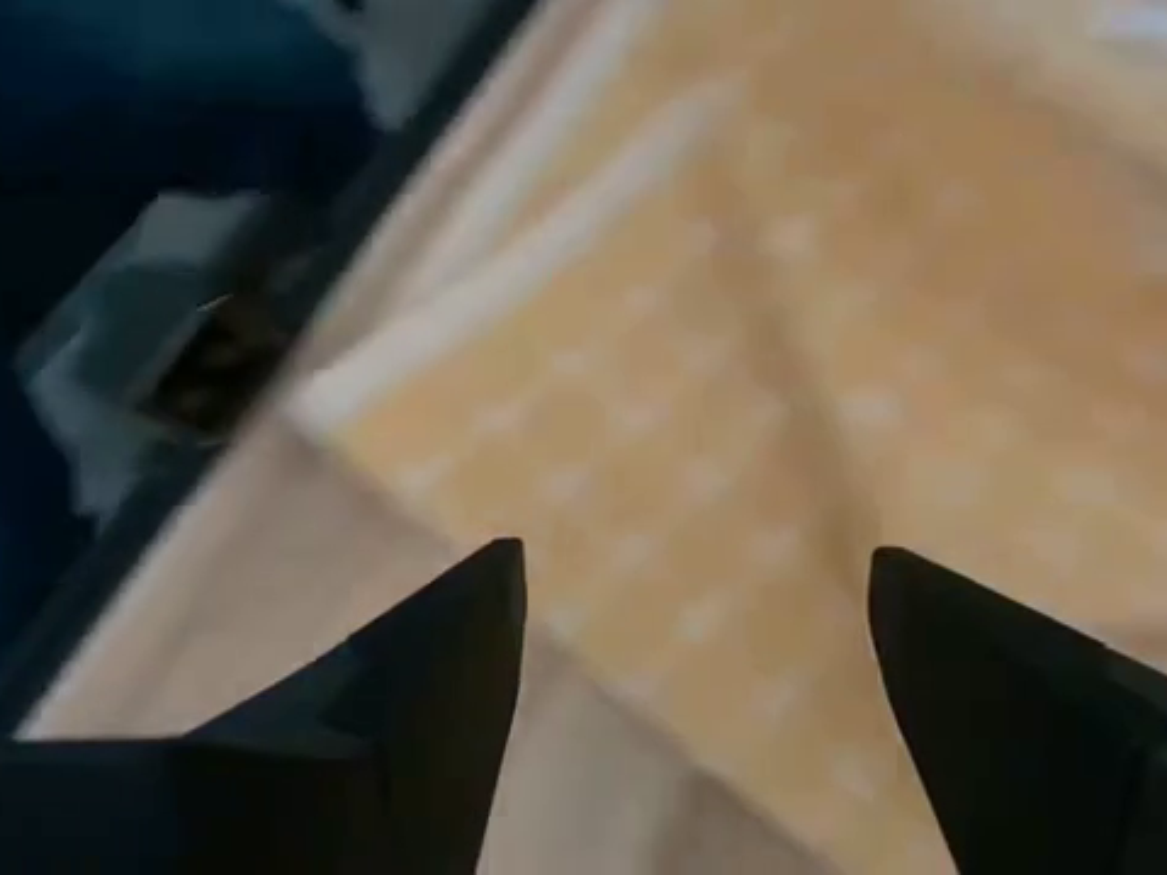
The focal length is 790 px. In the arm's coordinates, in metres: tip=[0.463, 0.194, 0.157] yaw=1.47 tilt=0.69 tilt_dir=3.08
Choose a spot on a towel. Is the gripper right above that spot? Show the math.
Towel: pixel (893, 365)
Where the gripper would land: (672, 649)
Error right in the picture ≈ 0.079 m
Error up in the picture ≈ 0.095 m
Picture right, in the arm's axes = (cos(yaw), sin(yaw)) = (cos(1.47), sin(1.47)) = (0.101, 0.995)
Picture up, in the arm's axes = (-sin(yaw), cos(yaw)) = (-0.995, 0.101)
Move = error right · picture right + error up · picture up = 0.079 · (0.101, 0.995) + 0.095 · (-0.995, 0.101) = (-0.087, 0.088) m
Target = tip + move = (0.463, 0.194) + (-0.087, 0.088) = (0.376, 0.282) m
Distance to move = √((-0.087)² + 0.088²) = 0.124 m
Lined up (within 0.02 m)? 0.124 ≥ 0.02, so no
